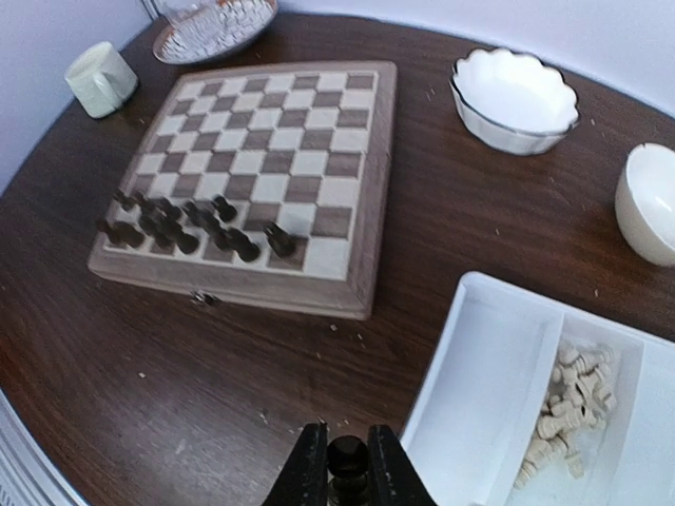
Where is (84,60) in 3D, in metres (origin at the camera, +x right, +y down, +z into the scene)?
(-0.419, -0.308, 0.418)

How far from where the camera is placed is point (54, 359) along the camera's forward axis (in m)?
0.290

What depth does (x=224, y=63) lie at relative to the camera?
45.4 cm

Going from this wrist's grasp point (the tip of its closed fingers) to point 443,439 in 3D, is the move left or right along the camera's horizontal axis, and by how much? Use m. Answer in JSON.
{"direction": "right", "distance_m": 0.071}

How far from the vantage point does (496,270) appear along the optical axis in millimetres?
279

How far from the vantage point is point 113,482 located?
0.762ft

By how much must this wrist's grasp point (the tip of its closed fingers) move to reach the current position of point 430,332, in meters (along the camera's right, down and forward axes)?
(0.066, 0.009, 0.174)

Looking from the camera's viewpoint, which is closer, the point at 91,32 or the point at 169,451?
the point at 169,451

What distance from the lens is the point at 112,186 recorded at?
14.99 inches

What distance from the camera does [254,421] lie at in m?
0.251

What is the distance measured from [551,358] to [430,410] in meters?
0.094

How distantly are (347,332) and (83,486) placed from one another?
307 mm

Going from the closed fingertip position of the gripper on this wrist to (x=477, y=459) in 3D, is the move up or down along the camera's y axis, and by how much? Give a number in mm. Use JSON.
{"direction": "down", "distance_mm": 96}

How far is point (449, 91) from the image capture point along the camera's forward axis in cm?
37.4

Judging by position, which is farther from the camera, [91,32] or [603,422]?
[91,32]

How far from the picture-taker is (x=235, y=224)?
299 mm

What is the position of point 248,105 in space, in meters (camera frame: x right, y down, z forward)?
(-0.104, -0.159, 0.365)

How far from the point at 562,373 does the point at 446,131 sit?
10.08 inches

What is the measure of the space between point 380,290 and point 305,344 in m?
0.073

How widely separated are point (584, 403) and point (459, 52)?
0.427m

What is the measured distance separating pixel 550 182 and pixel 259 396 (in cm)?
32.8

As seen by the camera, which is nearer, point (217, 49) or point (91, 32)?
point (217, 49)

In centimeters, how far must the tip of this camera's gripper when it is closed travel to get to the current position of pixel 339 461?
1.2

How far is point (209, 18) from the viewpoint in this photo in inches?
16.95

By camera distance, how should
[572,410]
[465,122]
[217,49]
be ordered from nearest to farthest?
1. [572,410]
2. [465,122]
3. [217,49]

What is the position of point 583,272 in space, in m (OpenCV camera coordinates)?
(0.212, 0.019, 0.266)

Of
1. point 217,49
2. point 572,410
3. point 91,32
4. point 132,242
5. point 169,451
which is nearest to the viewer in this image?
point 572,410
